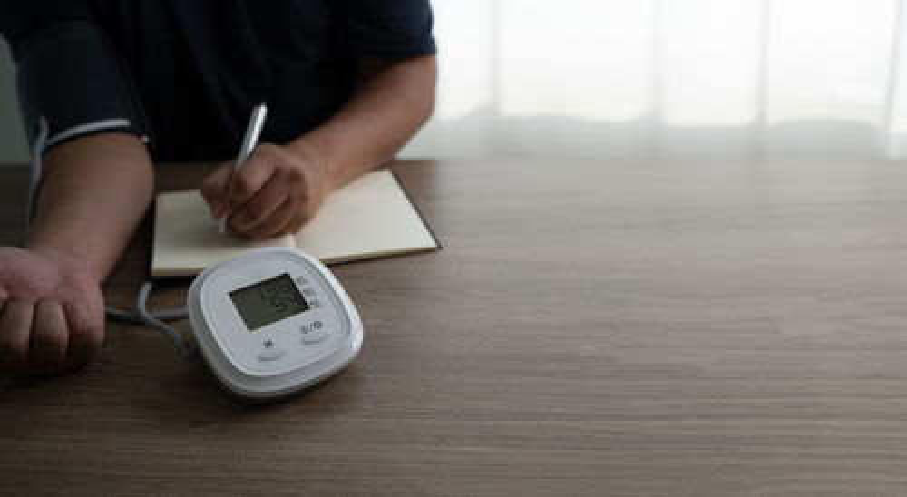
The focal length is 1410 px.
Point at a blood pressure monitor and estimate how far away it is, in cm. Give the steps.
Pixel: (273, 323)
Edges: (189, 307), (361, 340)
Apparent size = √((361 - 189)² + (340 - 307)²) = 175 px
Physical size ≈ 14.0 cm
Depth = focal length × physical size / apparent size = 1410 × 14.0 / 175 = 112.8 cm
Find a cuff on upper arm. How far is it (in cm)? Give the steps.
Pixel: (75, 84)
Edges: (19, 44), (149, 136)
Apparent size = √((149 - 19)² + (136 - 44)²) = 159 px
Physical size ≈ 16.3 cm
Depth = focal length × physical size / apparent size = 1410 × 16.3 / 159 = 144.5 cm
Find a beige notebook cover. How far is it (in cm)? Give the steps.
Pixel: (325, 238)
Edges: (155, 242), (419, 220)
Apparent size = √((419 - 155)² + (242 - 220)²) = 265 px
Physical size ≈ 25.2 cm
Depth = focal length × physical size / apparent size = 1410 × 25.2 / 265 = 134.1 cm
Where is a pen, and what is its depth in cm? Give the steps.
Pixel: (245, 151)
Edges: (218, 231), (263, 102)
Apparent size = √((263 - 218)² + (231 - 102)²) = 137 px
Physical size ≈ 12.7 cm
Depth = focal length × physical size / apparent size = 1410 × 12.7 / 137 = 130.7 cm
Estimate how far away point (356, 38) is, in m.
1.568
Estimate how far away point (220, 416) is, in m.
1.077
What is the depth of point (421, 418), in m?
1.071
